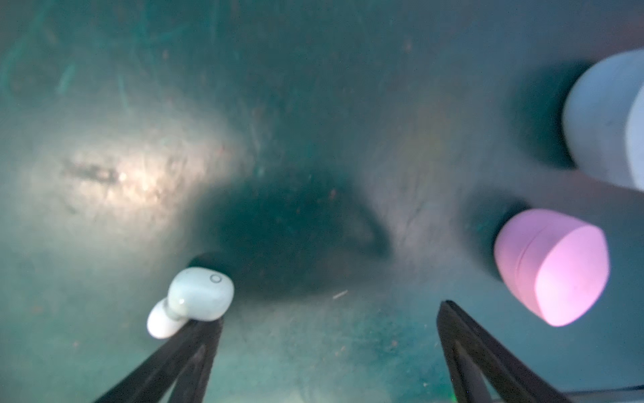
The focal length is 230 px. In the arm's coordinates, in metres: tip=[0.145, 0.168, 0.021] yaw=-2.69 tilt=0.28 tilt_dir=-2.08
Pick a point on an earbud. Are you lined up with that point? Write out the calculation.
Earbud: at (202, 290)
Going straight down, the gripper lands at: (326, 294)
Gap right in the image: about -0.048 m
Gap up in the image: about 0.020 m
Image right, in the arm's axes = (cos(yaw), sin(yaw)) = (cos(-2.69), sin(-2.69)) = (-0.900, -0.436)
Image up, in the arm's axes = (-sin(yaw), cos(yaw)) = (0.436, -0.900)
Move = gap right * image right + gap up * image up = -0.048 * (-0.900, -0.436) + 0.020 * (0.436, -0.900) = (0.052, 0.003) m
Target = tip + move = (0.145, 0.168) + (0.052, 0.003) = (0.197, 0.171) m
Distance to move = sqrt(0.052^2 + 0.003^2) = 0.052 m
Lined up (within 0.02 m)? 0.052 >= 0.02, so no
